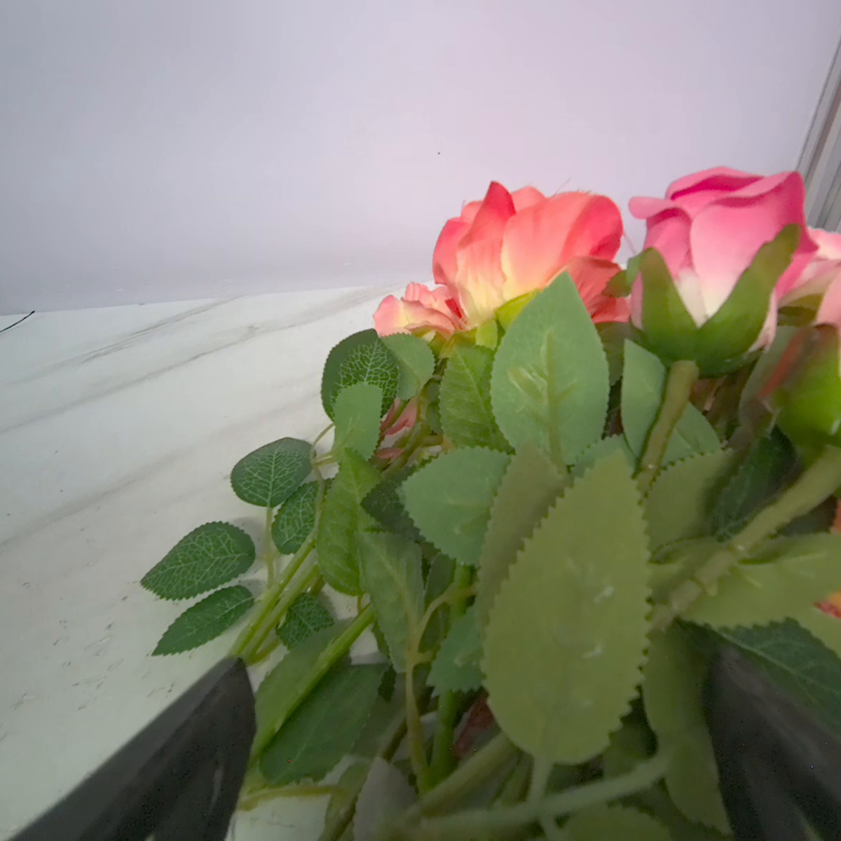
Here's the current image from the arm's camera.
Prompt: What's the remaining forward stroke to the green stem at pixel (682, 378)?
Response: ~0.05 metres.

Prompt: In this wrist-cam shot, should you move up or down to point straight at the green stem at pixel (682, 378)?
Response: Up.

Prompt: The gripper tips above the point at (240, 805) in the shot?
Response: Yes.

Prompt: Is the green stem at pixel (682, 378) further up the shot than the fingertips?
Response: Yes.

